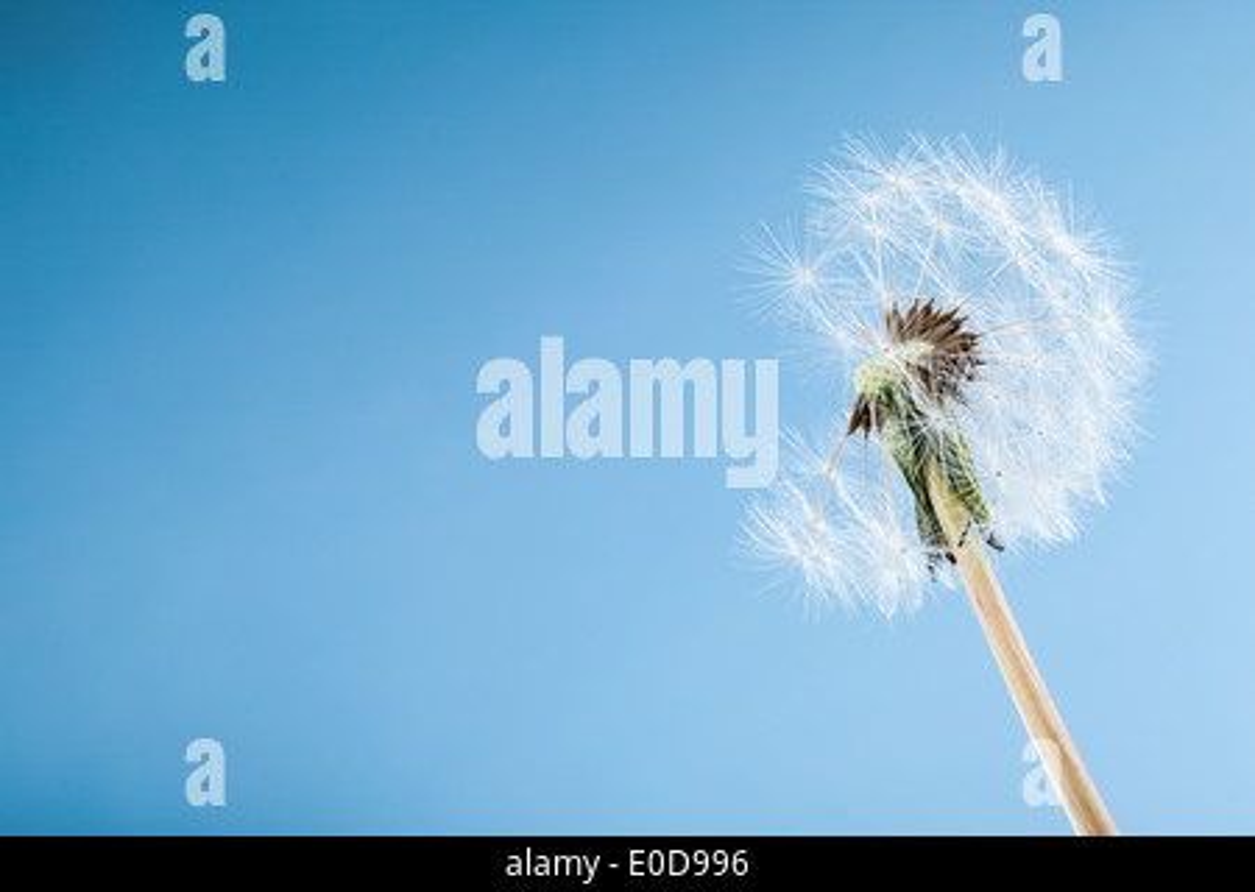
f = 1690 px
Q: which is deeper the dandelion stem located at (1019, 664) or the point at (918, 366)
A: the point at (918, 366)
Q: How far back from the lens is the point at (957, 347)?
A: 215 mm
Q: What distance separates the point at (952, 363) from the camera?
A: 214 mm
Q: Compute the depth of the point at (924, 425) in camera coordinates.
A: 198 mm
